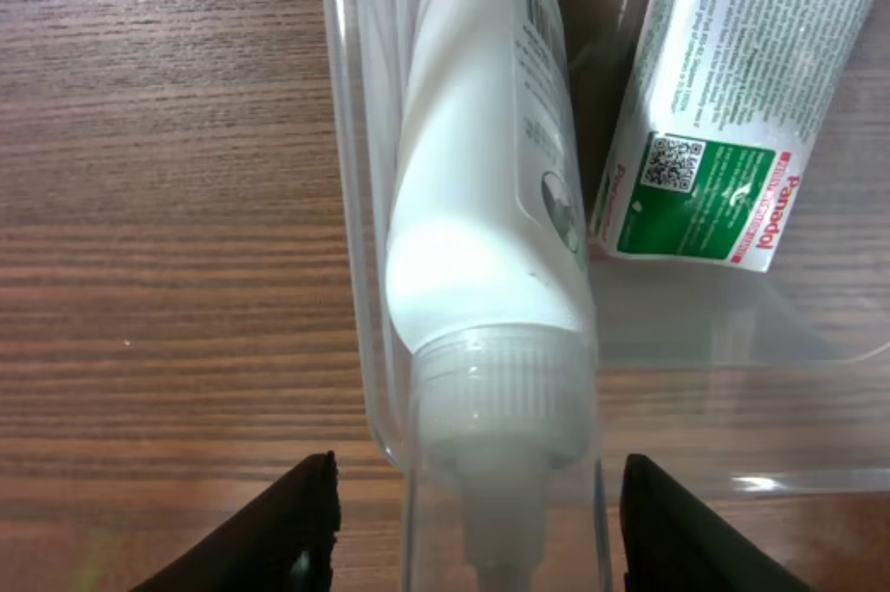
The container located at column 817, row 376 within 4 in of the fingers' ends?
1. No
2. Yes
1. No
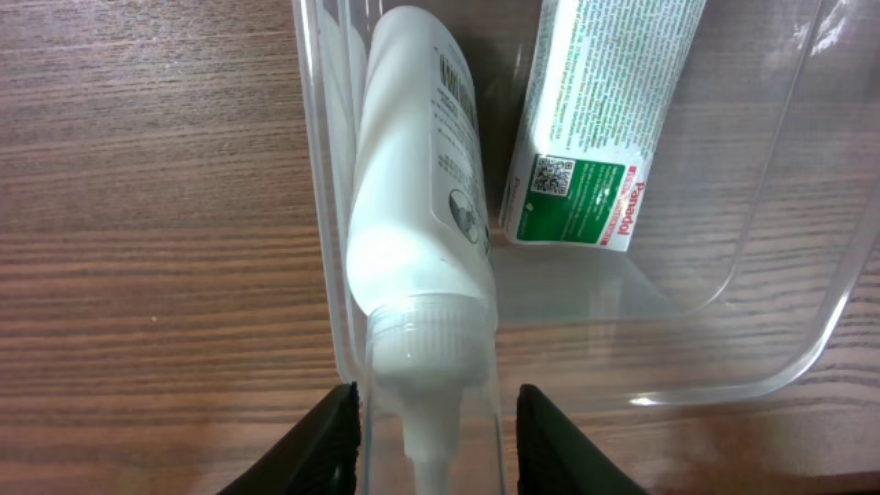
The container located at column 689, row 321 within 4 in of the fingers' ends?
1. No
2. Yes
1. No
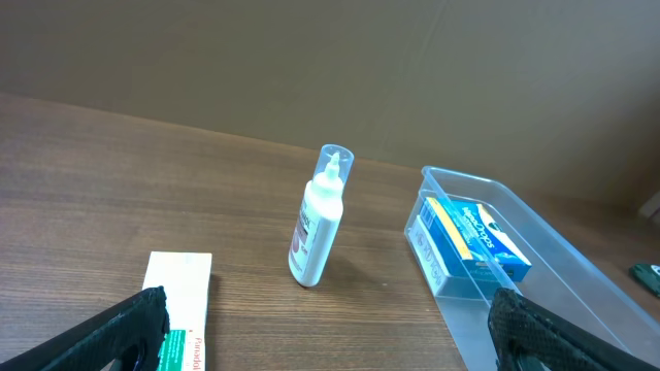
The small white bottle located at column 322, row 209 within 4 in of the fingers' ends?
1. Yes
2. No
2. No
